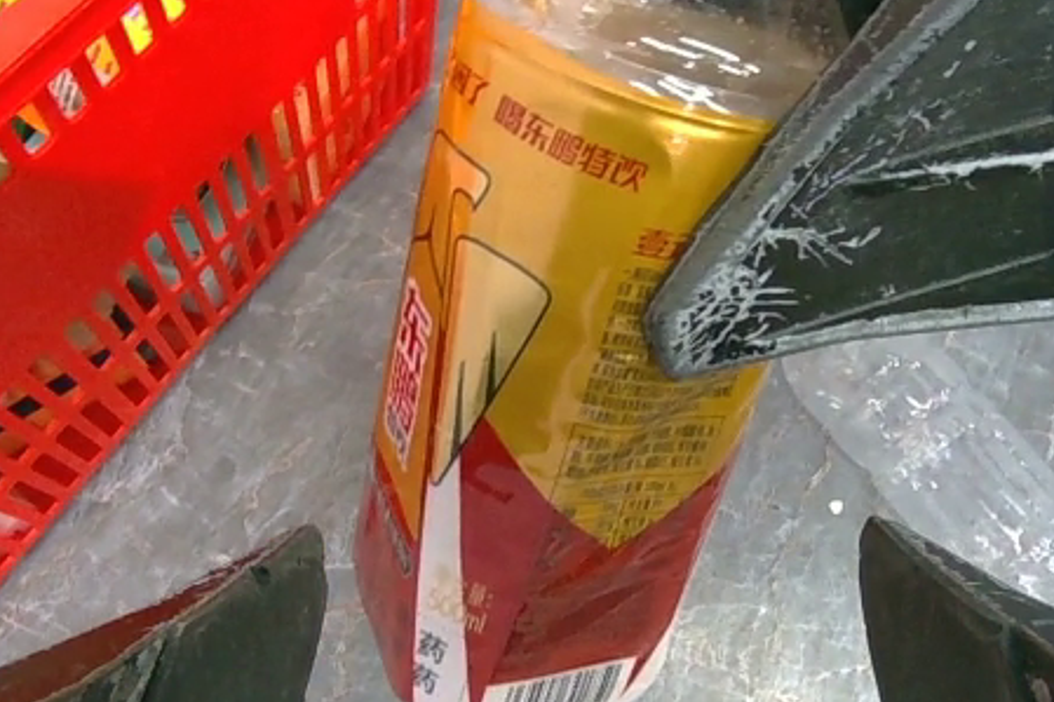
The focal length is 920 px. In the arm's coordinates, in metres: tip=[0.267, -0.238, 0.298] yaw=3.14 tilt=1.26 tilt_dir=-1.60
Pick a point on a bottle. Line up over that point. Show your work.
Bottle: at (639, 36)
Going straight down, the gripper lands at: (586, 573)
Gap right in the picture ≈ 0.004 m
Gap up in the picture ≈ 0.056 m
Picture right, in the arm's axes = (cos(yaw), sin(yaw)) = (cos(3.14), sin(3.14)) = (-1.000, 0.002)
Picture up, in the arm's axes = (-sin(yaw), cos(yaw)) = (-0.002, -1.000)
Move = gap right × picture right + gap up × picture up = 0.004 × (-1.000, 0.002) + 0.056 × (-0.002, -1.000) = (-0.004, -0.056) m
Goal = tip + move = (0.267, -0.238) + (-0.004, -0.056) = (0.263, -0.294) m
Length of the move = √((-0.004)² + (-0.056)²) = 0.056 m
Lined up before moving (within 0.02 m)? 0.056 ≥ 0.02, so no
